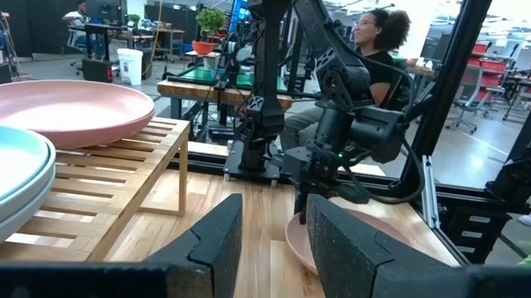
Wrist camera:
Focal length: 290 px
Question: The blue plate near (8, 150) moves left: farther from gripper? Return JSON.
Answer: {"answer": true}

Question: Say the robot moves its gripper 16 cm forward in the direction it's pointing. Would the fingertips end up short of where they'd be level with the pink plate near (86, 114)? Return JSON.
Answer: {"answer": true}

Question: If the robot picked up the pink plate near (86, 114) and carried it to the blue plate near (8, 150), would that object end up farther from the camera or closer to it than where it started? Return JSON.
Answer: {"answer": "closer"}

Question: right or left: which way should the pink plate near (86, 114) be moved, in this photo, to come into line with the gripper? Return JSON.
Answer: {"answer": "right"}

